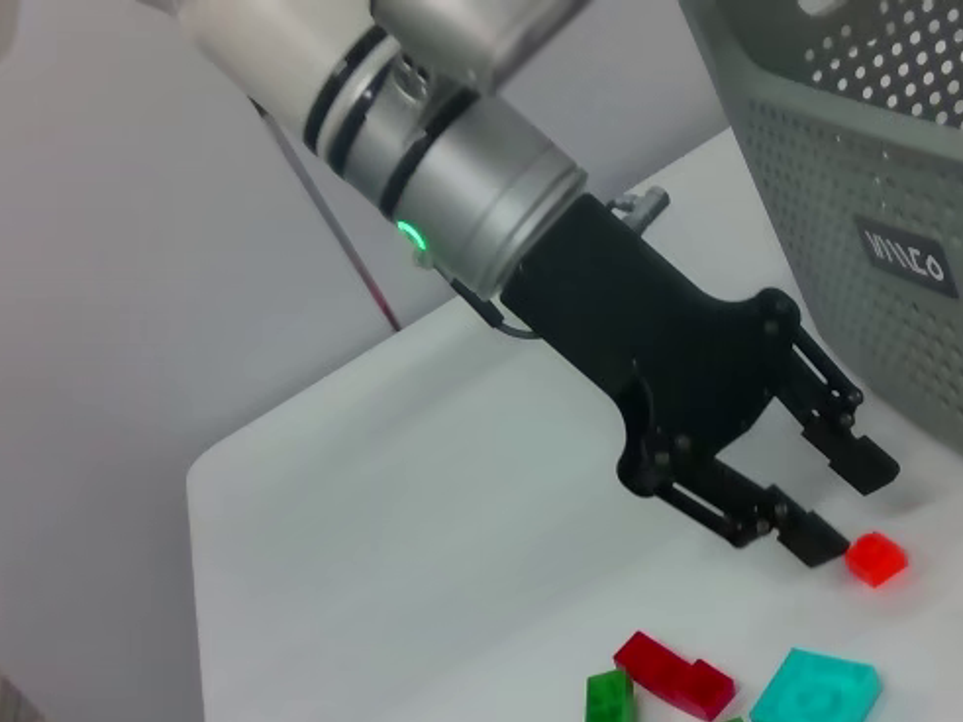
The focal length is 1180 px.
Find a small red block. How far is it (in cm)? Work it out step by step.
Location: (875, 558)
Edge pixels: (856, 540), (893, 577)
Size in pixels = sqrt((893 - 856)^2 + (577 - 540)^2) = 52 px
Actual size: about 1.9 cm
Depth = focal length * actual size / size in pixels = 1180 * 1.9 / 52 = 43.1 cm
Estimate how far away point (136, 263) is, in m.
0.788
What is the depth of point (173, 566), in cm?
89.7
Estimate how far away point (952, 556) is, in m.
0.432
